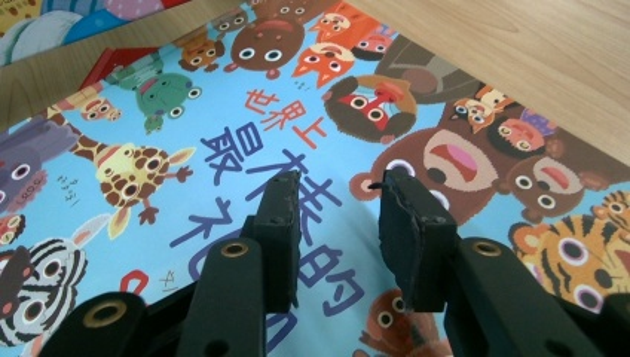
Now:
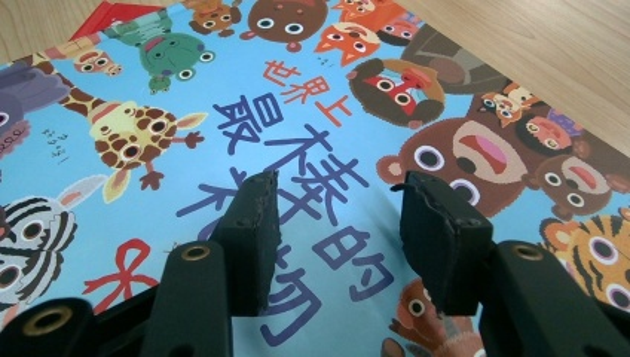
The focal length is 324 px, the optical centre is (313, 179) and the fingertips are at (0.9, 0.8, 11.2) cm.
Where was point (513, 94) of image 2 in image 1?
[486, 98]
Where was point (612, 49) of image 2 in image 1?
[602, 33]
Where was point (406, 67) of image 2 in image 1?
[379, 82]
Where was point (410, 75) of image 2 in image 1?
[383, 89]
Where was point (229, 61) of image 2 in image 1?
[214, 95]
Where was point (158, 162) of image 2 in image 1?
[154, 198]
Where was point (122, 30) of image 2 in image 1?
[121, 76]
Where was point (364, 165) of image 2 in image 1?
[338, 185]
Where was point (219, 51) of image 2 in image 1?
[205, 86]
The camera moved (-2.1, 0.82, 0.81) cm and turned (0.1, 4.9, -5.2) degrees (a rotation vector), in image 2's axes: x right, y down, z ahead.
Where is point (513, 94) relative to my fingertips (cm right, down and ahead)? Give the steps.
Match in image 1: (486, 98)
Lens distortion: small
Corrected for the turn = (486, 98) rotated by (-0.1, -4.9, 5.2) degrees = (458, 116)
Shift in x = 458 − 513 = -55 px
Pixels from centre = 458 − 313 = 145 px
Depth = (focal length × move right − pixels from centre × move ahead) / shift = (324 × (-2.1) − 145 × 0.81) / (-55) = (-680.4 − 117.45) / (-55) = -797.85 / (-55) = 14.5 cm
Right of the camera = (x − centre x) × depth / focal length = (513 − 313) × 14.5 / 324 = 9.0 cm
Down from the camera = (y − centre y) × depth / focal length = (94 − 179) × 14.5 / 324 = -3.8 cm
Offset = (right, down, depth) − fingertips = (9.0, -3.8, 14.5) − (0.9, 0.8, 11.2) = (8.1, -4.6, 3.3) cm
Would the fingertips close on that exact spot? no
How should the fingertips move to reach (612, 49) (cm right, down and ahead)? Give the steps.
Match in image 1: (602, 33)
Lens distortion: small
Corrected for the turn = (602, 33) rotated by (-0.1, -4.9, 5.2) degrees = (566, 67)
Shift in x = 566 − 612 = -46 px
Pixels from centre = 566 − 313 = 253 px
Depth = (focal length × move right − pixels from centre × move ahead) / shift = (324 × (-2.1) − 253 × 0.81) / (-46) = (-680.4 − 204.93) / (-46) = -885.33 / (-46) = 19.2 cm
Right of the camera ≈ 17.9 cm
Down from the camera ≈ -7.7 cm
Offset = (right, down, depth) − fingertips = (17.9, -7.7, 19.2) − (0.9, 0.8, 11.2) = (17.0, -8.5, 8.0) cm
Would the fingertips close on that exact spot? no
